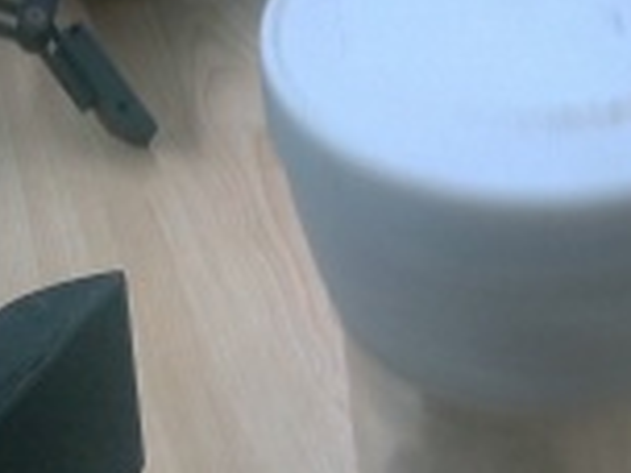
How much farther the spot at (147,238) is than the spot at (330,462) from the camera: 0.063 meters.
From the lens, the spot at (404,188) is about 0.097 meters away.
By my estimate, the spot at (309,350) is 0.233 meters from the camera.
The estimated depth of the spot at (371,238) from the camera is 0.104 meters.
From the lens, the spot at (188,85) is about 0.323 meters away.
The image puts the spot at (26,221) at a depth of 0.285 meters.
